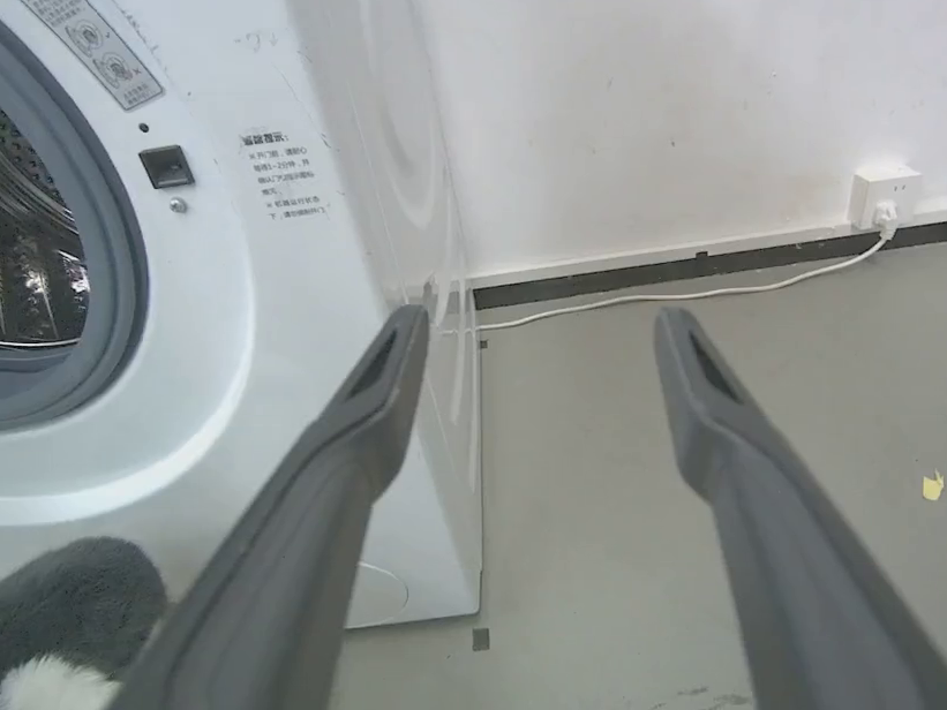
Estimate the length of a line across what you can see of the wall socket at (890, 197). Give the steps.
True size ≈ 10.8 cm
Edges: (850, 197), (919, 197)
Size in the image = 919 − 850 = 69 px
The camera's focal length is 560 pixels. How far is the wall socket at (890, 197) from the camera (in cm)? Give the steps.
Distance = focal length × true size / size in the image = 560 × 10.8 / 69 = 87.7 cm
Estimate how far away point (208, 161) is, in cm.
29.9
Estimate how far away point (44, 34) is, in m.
0.26
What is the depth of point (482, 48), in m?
0.77
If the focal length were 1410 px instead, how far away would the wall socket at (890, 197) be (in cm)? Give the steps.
Distance = focal length × true size / size in the image = 1410 × 10.8 / 69 = 220.7 cm
